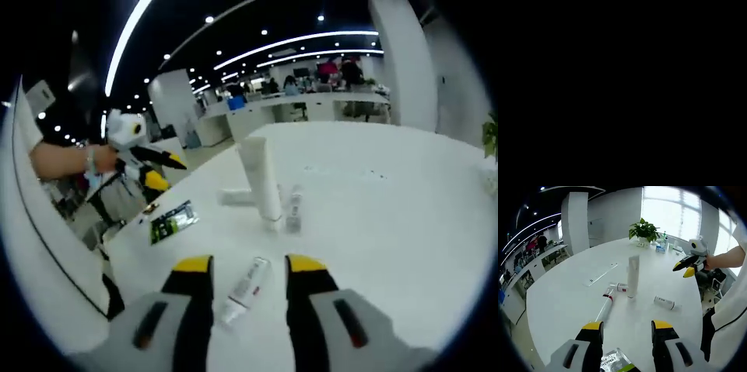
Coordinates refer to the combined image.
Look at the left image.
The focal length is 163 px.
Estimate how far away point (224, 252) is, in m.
0.294
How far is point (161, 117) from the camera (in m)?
3.884
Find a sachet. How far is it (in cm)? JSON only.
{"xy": [173, 220], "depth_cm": 42.6}
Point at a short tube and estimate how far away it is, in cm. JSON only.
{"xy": [246, 290], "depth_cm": 19.0}
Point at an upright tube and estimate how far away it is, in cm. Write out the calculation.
Pixel: (261, 182)
Edge pixels: (249, 183), (275, 174)
Span in the image = sqrt((275 - 249)^2 + (183 - 174)^2) = 28 px
True span: about 4.5 cm
Depth = focal length * true span / span in the image = 163 * 4.5 / 28 = 26.2 cm
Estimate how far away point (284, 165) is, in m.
0.522
